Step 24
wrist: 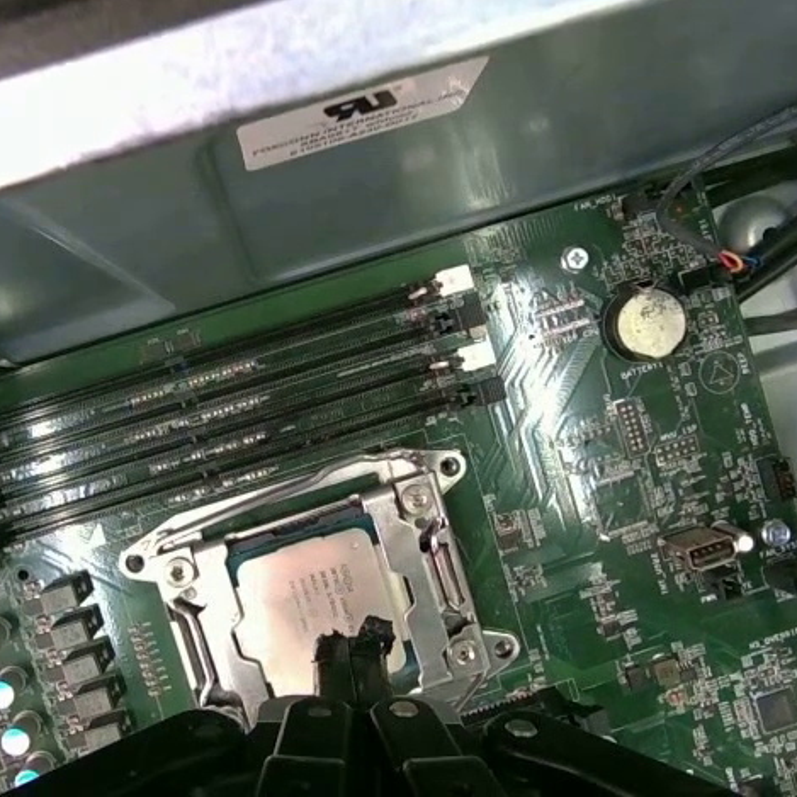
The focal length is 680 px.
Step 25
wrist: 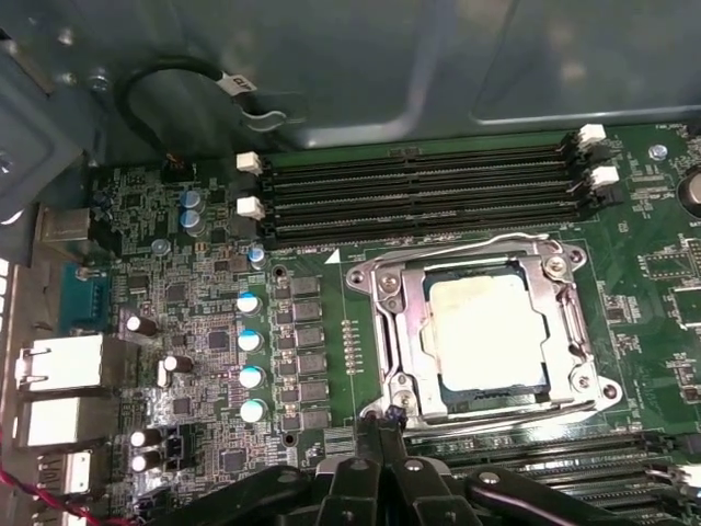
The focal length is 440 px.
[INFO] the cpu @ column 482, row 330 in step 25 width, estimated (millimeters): 50
